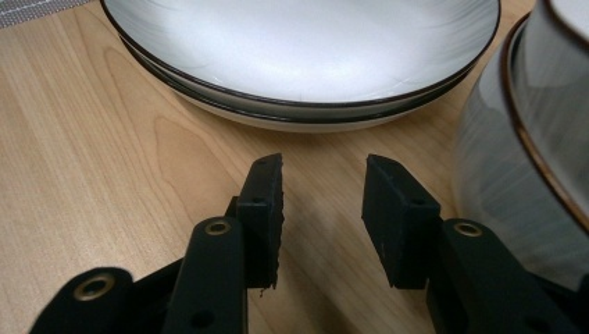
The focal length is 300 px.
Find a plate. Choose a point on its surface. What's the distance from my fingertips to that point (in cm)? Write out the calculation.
Where the fingertips would meet: pixel (317, 184), depth ≈ 11.2 cm
Plate: pixel (306, 48), depth ≈ 15.7 cm
Ahead = object depth − fingertip depth = 15.7 − 11.2 = 4.5 cm
Right of the fingertips ≈ -0.2 cm
Down from the fingertips ≈ -6.8 cm
Distance = √(ahead² + right² + down²) = √(4.5² + (-0.2)² + (-6.8)²) = 8.2 cm
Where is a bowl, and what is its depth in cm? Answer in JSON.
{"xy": [532, 139], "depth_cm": 6.1}
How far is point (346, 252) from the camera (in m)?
0.113
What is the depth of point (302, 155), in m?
0.134
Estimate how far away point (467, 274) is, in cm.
5.4
